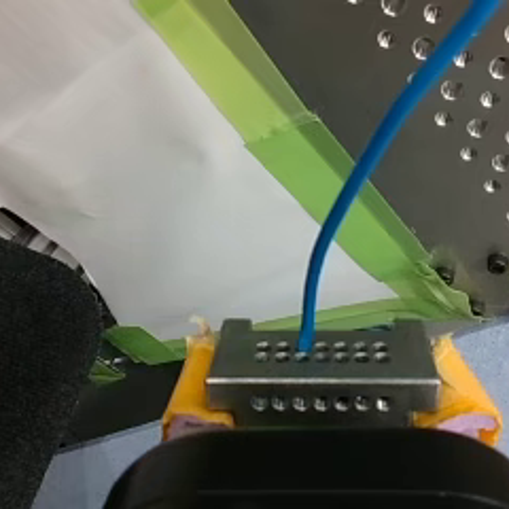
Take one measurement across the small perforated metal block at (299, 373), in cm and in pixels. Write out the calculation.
Actual span ≈ 3.9 cm
Edge pixels: (211, 373), (435, 373)
Apparent span = 435 - 211 = 224 px
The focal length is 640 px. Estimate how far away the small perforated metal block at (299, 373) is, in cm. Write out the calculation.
Distance = focal length * actual span / apparent span = 640 * 3.9 / 224 = 11.1 cm
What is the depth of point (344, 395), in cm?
11.0
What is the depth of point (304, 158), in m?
0.296
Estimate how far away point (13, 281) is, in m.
0.490
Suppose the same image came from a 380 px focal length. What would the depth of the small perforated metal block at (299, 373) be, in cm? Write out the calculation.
Distance = focal length * actual span / apparent span = 380 * 3.9 / 224 = 6.6 cm
